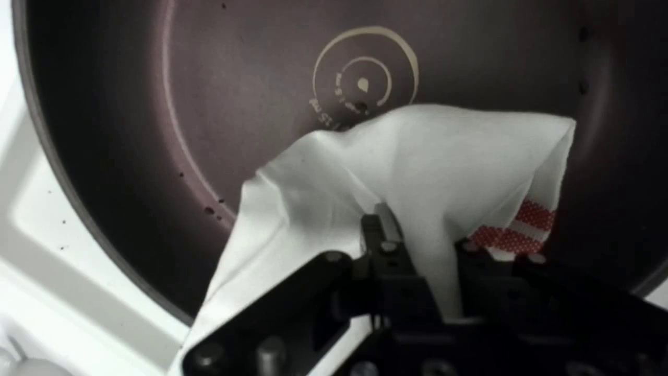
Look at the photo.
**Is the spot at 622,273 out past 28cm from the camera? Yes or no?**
no

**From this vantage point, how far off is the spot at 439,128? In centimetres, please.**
about 15.5cm

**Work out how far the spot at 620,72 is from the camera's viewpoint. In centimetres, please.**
about 18.9cm

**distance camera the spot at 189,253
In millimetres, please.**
about 229mm

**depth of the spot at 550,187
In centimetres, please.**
about 15.8cm

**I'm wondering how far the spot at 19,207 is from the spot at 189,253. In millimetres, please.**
about 148mm

